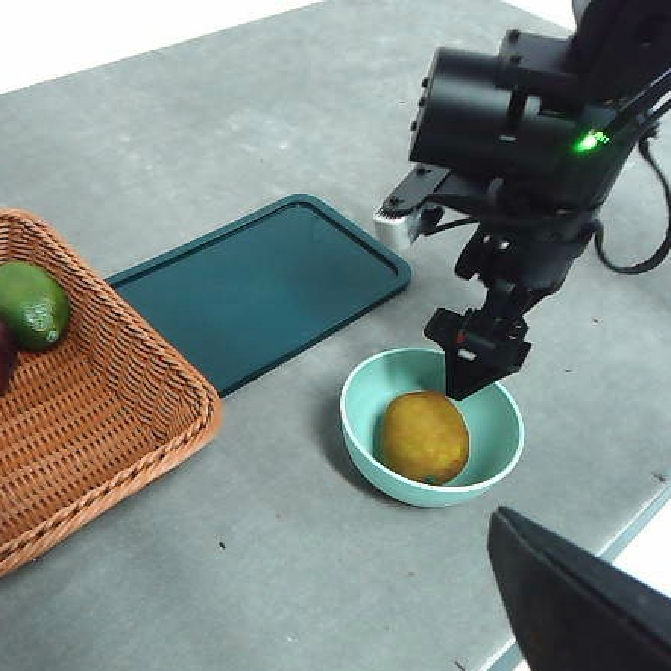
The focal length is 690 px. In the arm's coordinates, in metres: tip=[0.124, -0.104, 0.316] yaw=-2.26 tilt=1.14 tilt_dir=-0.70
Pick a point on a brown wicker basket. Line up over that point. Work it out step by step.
Brown wicker basket: pixel (102, 410)
Where the gripper would land: below the image
Gap right in the image: about -0.098 m
Gap up in the image: about 0.269 m
Image right, in the arm's axes = (cos(yaw), sin(yaw)) = (cos(-2.26), sin(-2.26)) = (-0.636, -0.772)
Image up, in the arm's axes = (-sin(yaw), cos(yaw)) = (0.772, -0.636)
Move = gap right * image right + gap up * image up = -0.098 * (-0.636, -0.772) + 0.269 * (0.772, -0.636) = (0.270, -0.095) m
New position = tip + move = (0.124, -0.104) + (0.270, -0.095) = (0.394, -0.199) m
Distance to move = sqrt(0.270^2 + (-0.095)^2) = 0.286 m
Lined up already (within 0.02 m)? 0.286 >= 0.02, so no
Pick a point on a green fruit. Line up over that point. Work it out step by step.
Green fruit: pixel (18, 292)
Where the gripper would land: below the image
Gap right in the image: about -0.159 m
Gap up in the image: about 0.331 m
Image right, in the arm's axes = (cos(yaw), sin(yaw)) = (cos(-2.26), sin(-2.26)) = (-0.636, -0.772)
Image up, in the arm's axes = (-sin(yaw), cos(yaw)) = (0.772, -0.636)
Move = gap right * image right + gap up * image up = -0.159 * (-0.636, -0.772) + 0.331 * (0.772, -0.636) = (0.357, -0.088) m
New position = tip + move = (0.124, -0.104) + (0.357, -0.088) = (0.481, -0.192) m
Distance to move = sqrt(0.357^2 + (-0.088)^2) = 0.368 m
Lined up already (within 0.02 m)? 0.368 >= 0.02, so no
